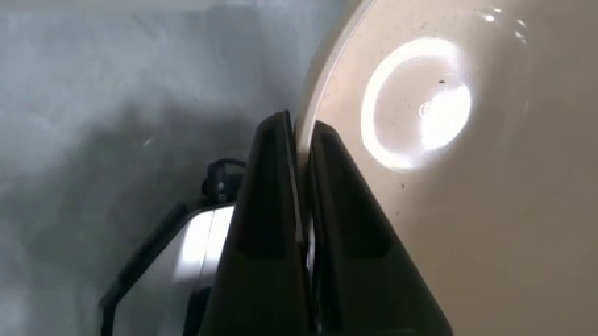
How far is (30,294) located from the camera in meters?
0.664

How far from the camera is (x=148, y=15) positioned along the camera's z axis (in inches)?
27.11

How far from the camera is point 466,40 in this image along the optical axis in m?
0.172

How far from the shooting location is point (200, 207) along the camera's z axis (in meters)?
0.522

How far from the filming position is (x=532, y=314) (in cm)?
16.0

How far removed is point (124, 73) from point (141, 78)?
2.8cm

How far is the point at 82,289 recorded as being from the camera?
69.8 centimetres

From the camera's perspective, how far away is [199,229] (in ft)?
1.695

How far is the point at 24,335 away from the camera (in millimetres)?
668

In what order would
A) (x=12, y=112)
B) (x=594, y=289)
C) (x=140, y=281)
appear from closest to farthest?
(x=594, y=289), (x=140, y=281), (x=12, y=112)

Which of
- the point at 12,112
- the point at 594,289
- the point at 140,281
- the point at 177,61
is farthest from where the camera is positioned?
the point at 177,61

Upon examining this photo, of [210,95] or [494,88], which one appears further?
[210,95]

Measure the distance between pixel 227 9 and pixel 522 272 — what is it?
692 millimetres

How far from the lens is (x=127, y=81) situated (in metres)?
0.686

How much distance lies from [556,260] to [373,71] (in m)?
0.098

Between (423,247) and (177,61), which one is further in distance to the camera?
(177,61)

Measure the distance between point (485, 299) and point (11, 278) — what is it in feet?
2.369

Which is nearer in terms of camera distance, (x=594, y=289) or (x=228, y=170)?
(x=594, y=289)

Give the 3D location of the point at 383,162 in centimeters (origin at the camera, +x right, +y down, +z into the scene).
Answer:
(3.4, -0.2, 17.9)

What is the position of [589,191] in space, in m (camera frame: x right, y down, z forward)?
(0.109, 0.009, 0.171)

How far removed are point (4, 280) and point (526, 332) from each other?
73.8cm

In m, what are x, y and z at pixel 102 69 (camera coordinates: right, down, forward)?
(-0.320, -0.160, 0.667)

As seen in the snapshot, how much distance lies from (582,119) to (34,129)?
69.7 centimetres
